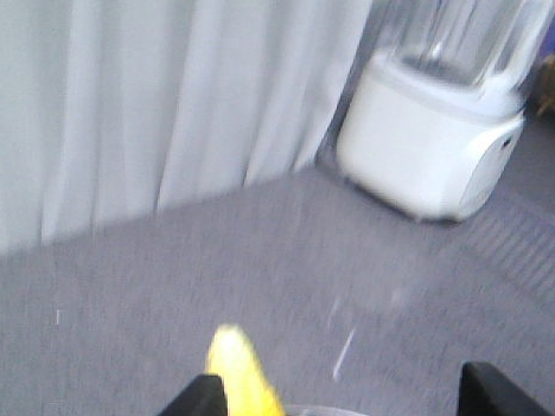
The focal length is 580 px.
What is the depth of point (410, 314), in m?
0.638
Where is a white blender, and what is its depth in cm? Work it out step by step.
Pixel: (431, 129)
Edges: (367, 63), (522, 123)
Apparent size = √((522 − 367)² + (123 − 63)²) = 166 px
Real size ≈ 21.7 cm
Distance from the camera = focal length × real size / apparent size = 580 × 21.7 / 166 = 75.8 cm
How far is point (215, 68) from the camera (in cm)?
60.0
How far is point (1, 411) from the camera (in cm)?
40.8
